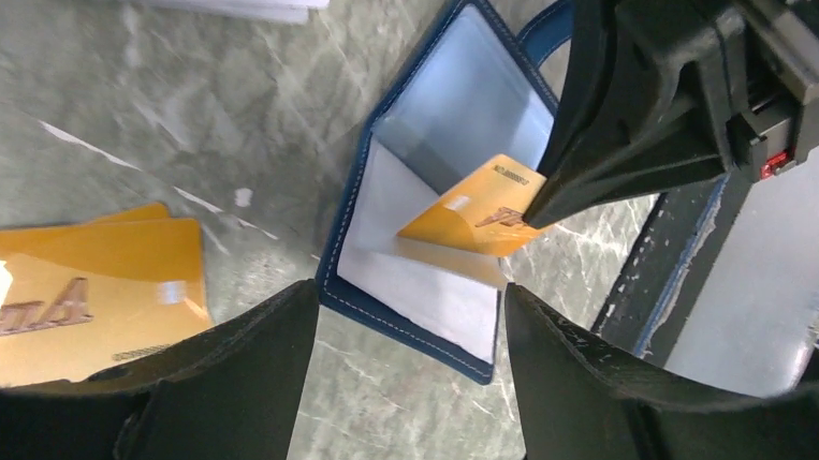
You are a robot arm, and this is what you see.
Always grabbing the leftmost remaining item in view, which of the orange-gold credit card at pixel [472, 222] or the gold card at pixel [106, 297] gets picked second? the orange-gold credit card
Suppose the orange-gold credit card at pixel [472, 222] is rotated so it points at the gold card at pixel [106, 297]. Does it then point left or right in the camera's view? left
